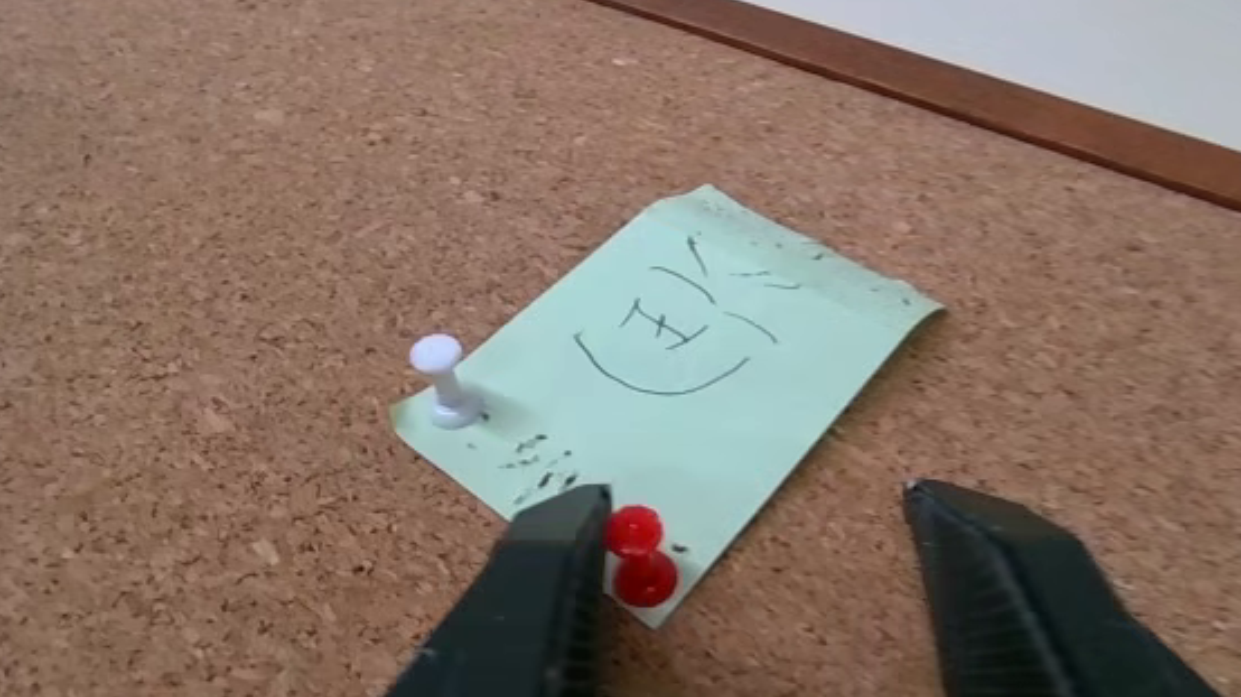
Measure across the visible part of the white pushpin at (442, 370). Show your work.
True size ≈ 1.3 cm
Edges: (430, 337), (463, 425)
Size in the image = sqrt((463 - 430)^2 + (425 - 337)^2) = 94 px
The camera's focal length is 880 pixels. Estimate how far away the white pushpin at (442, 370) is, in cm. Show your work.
Depth = focal length * true size / size in the image = 880 * 1.3 / 94 = 12.2 cm
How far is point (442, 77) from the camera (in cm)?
18.7
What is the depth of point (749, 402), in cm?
12.5
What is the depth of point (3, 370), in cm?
12.7
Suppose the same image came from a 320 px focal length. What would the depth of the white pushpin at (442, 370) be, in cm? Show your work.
Depth = focal length * true size / size in the image = 320 * 1.3 / 94 = 4.4 cm
